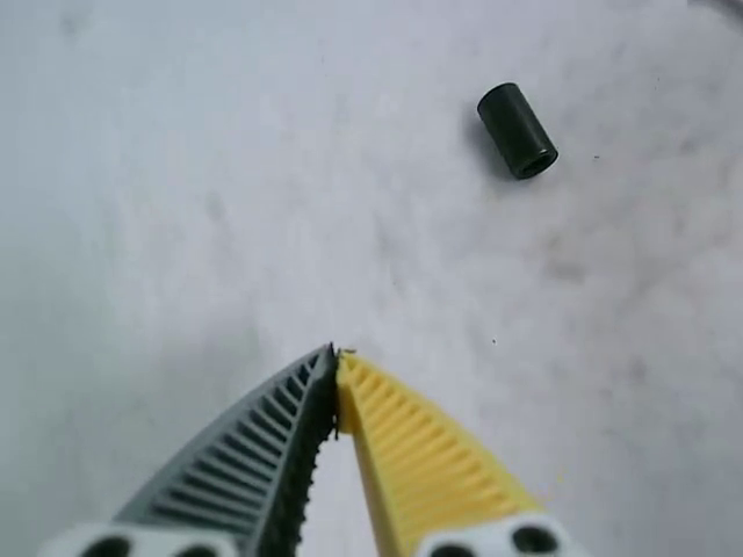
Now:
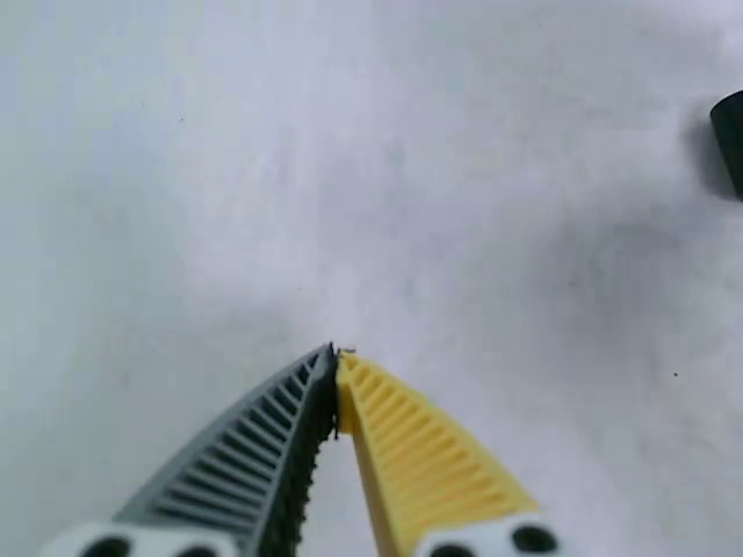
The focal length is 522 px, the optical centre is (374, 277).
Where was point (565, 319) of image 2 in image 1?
[398, 324]
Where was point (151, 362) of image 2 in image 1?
[17, 467]
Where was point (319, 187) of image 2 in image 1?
[154, 257]
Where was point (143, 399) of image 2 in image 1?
[16, 505]
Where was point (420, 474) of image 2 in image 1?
moved
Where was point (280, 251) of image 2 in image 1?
[126, 326]
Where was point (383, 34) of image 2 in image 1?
[190, 102]
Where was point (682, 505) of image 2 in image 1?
[525, 461]
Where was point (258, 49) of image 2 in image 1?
[73, 139]
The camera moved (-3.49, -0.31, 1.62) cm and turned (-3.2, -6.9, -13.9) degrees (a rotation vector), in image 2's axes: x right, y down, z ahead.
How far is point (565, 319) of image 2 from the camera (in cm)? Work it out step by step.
Same point in image 1: (398, 324)
Lens distortion: small
Corrected for the turn = (398, 324) rotated by (3.2, 6.9, 13.9) degrees = (452, 307)
Disparity in x = 452 - 565 = -113 px
Pixels from centre = 452 - 374 = 78 px
Depth = (focal length * move right - pixels from centre * move ahead) / disparity = (522 * (-3.49) - 78 * 1.62) / (-113) = (-1821.78 - 126.36) / (-113) = -1948.14 / (-113) = 17.2 cm
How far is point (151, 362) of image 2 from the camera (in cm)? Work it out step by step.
Same point in image 1: (17, 467)
Lens distortion: small
Corrected for the turn = (17, 467) rotated by (3.2, 6.9, 13.9) degrees = (78, 347)
Disparity in x = 78 - 151 = -73 px
Pixels from centre = 78 - 374 = -296 px
Depth = (focal length * move right - pixels from centre * move ahead) / disparity = (522 * (-3.49) - (-296) * 1.62) / (-73) = (-1821.78 - (-479.52)) / (-73) = -1342.26 / (-73) = 18.4 cm
